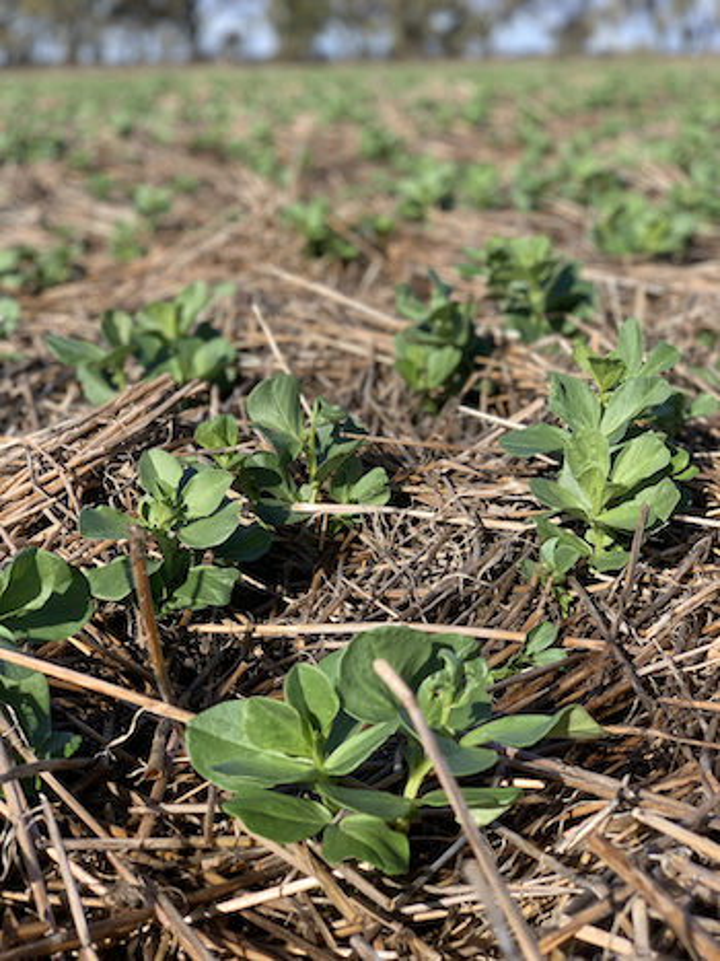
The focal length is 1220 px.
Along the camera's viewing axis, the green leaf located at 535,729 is 19.6 inches out.
